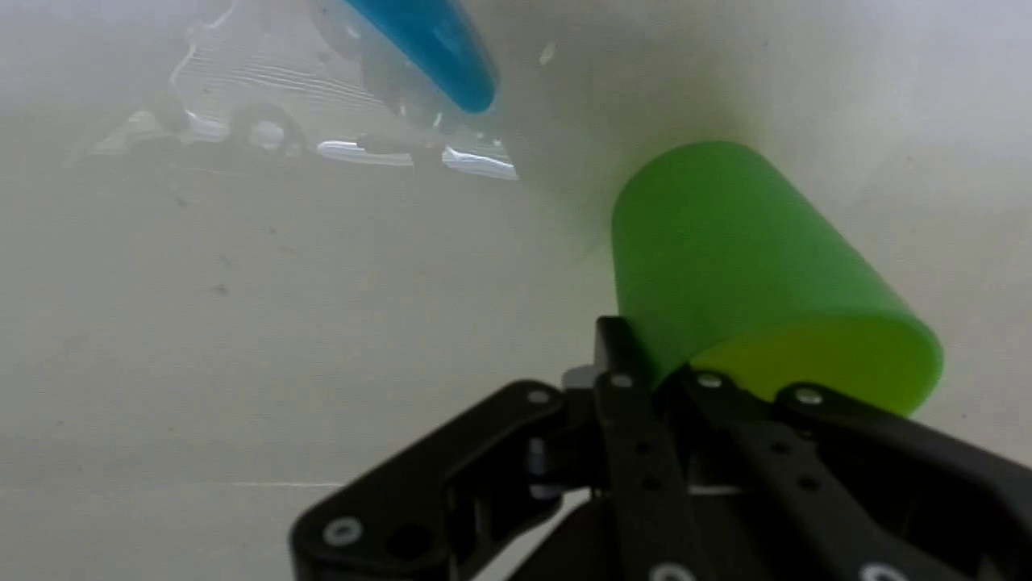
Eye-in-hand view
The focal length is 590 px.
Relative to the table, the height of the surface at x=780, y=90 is 0.00 m.
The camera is 0.18 m above the table.
